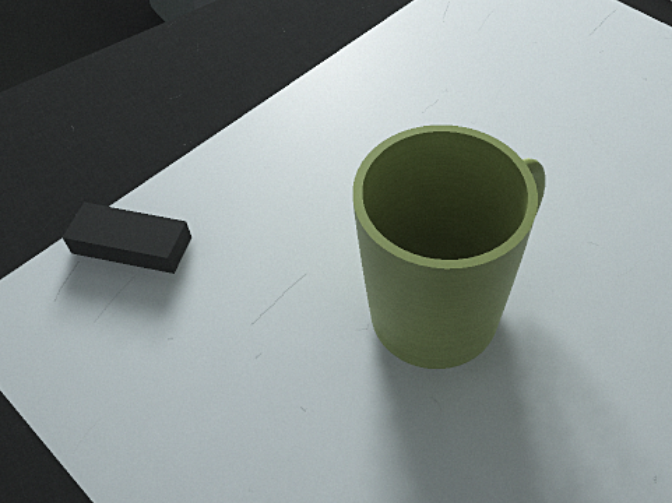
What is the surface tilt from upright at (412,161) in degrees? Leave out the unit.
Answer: 2
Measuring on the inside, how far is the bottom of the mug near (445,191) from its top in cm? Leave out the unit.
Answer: 11
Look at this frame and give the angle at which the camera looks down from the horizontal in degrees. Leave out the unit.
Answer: 55
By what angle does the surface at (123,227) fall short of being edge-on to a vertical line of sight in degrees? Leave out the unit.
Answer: 90
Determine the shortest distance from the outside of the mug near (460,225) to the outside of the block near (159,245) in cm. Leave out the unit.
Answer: 12
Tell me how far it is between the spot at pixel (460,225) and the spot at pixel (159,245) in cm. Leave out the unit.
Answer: 18
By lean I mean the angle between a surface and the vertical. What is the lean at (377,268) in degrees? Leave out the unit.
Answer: 3
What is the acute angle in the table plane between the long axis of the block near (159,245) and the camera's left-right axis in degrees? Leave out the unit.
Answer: 15
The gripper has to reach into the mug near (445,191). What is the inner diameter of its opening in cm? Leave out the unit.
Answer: 8
